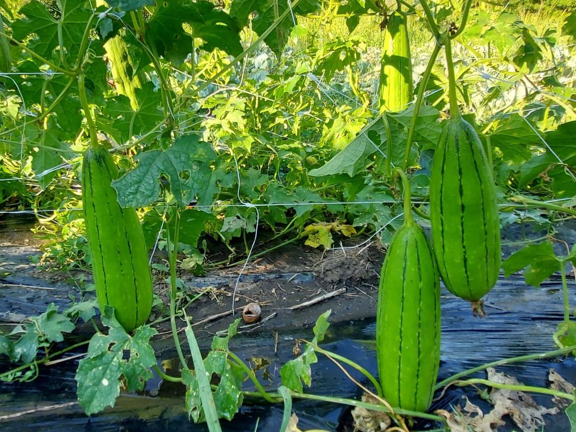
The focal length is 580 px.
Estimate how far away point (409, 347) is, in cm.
75.3
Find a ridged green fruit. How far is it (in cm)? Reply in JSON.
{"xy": [408, 322], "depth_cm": 74.5}
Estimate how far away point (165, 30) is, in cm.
93.4
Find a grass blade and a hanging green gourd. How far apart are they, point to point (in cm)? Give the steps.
Grass blade: at (211, 414), depth ≈ 62.9 cm
Hanging green gourd: at (463, 206), depth ≈ 70.7 cm
Difference across the image ≈ 37.7 cm
Depth difference = 70.7 - 62.9 = 7.8 cm
Straight-line distance = √(difference across the image² + depth difference²) = √(37.7² + 7.8²) = 38.5 cm
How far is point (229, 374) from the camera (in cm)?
79.9
